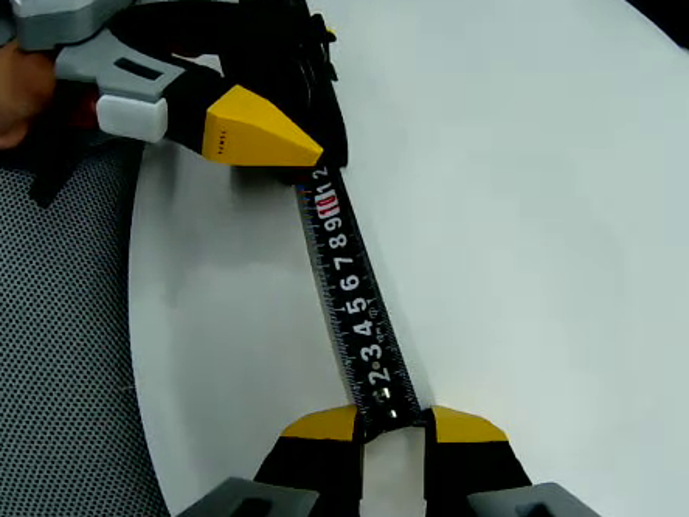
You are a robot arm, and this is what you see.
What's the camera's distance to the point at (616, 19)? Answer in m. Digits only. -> 0.18
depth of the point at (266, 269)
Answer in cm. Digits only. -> 16
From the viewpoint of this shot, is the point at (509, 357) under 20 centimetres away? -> Yes
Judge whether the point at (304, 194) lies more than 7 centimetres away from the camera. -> Yes
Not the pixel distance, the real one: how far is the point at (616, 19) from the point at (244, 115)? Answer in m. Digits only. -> 0.38
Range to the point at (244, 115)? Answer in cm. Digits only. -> 12
